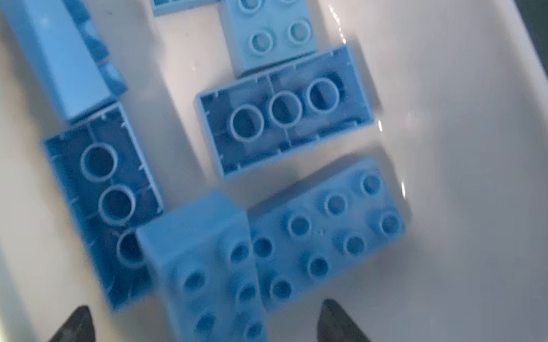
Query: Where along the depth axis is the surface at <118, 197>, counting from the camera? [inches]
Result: 4.8 inches
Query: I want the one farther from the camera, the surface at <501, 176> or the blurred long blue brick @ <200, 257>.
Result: the surface at <501, 176>
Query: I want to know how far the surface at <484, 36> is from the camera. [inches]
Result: 5.0 inches
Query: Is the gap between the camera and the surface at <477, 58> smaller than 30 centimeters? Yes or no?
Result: yes
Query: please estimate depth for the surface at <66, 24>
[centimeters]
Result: 10.3 centimeters
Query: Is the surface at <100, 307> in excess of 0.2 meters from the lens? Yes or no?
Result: no
